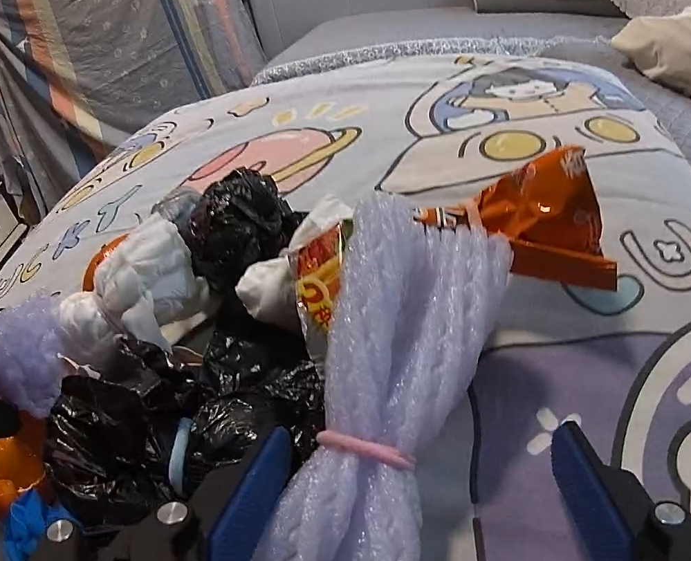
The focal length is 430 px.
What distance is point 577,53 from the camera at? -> 0.878 metres.
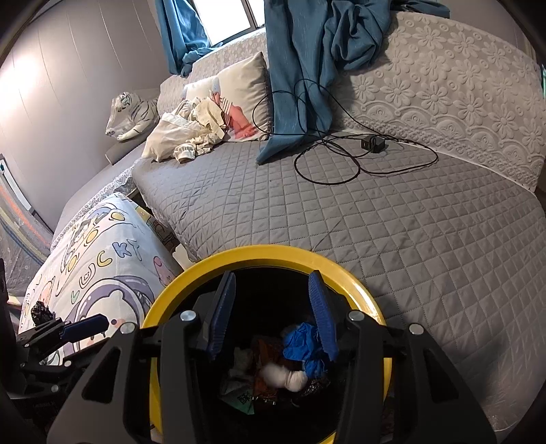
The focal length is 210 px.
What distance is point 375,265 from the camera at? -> 0.301 metres.
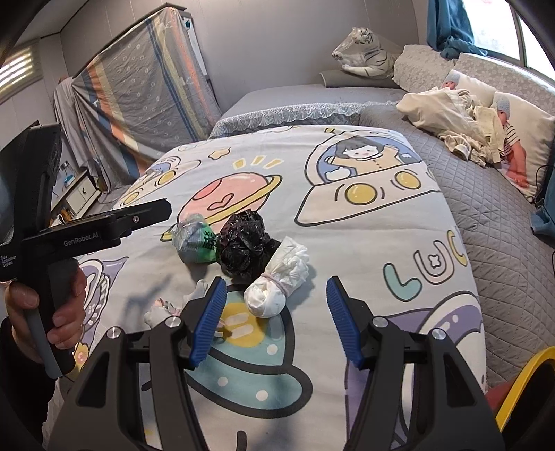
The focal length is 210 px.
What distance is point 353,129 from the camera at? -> 0.430 metres.
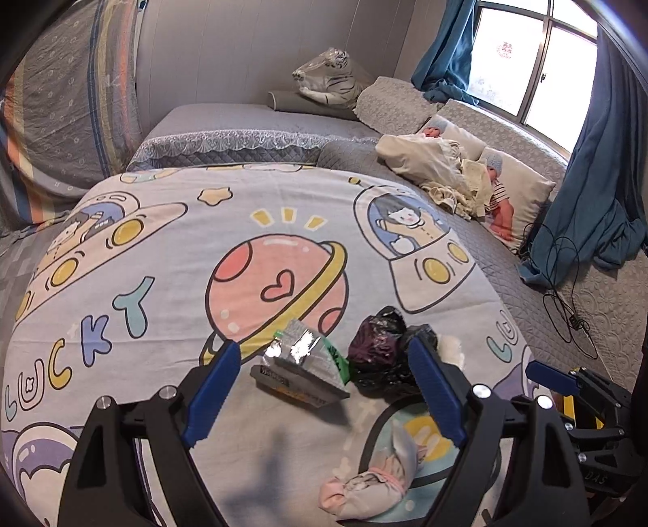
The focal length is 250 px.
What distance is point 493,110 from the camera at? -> 1.179 metres.
